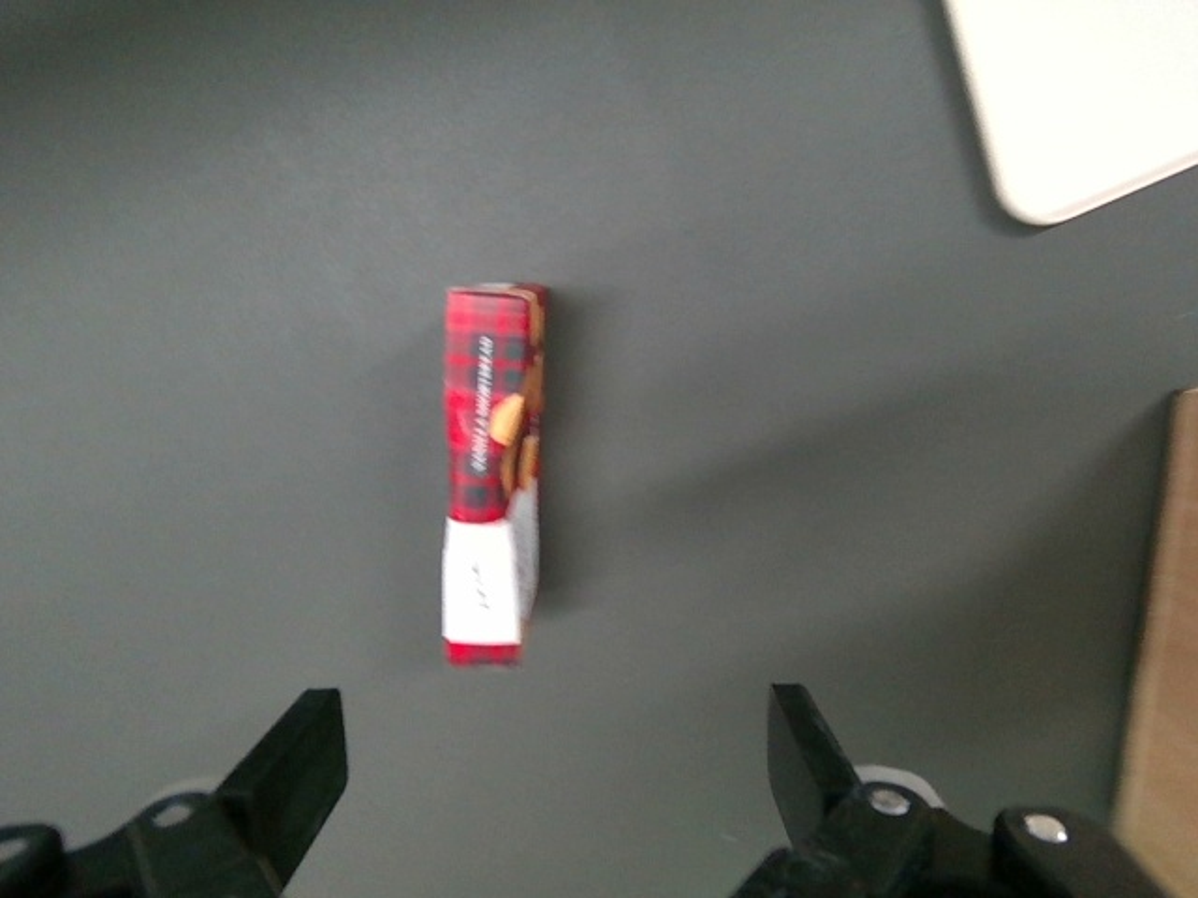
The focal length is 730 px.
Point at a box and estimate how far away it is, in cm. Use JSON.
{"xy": [493, 318], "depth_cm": 35.7}
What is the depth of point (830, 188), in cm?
44.1
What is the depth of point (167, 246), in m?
0.443
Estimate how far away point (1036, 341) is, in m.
0.467
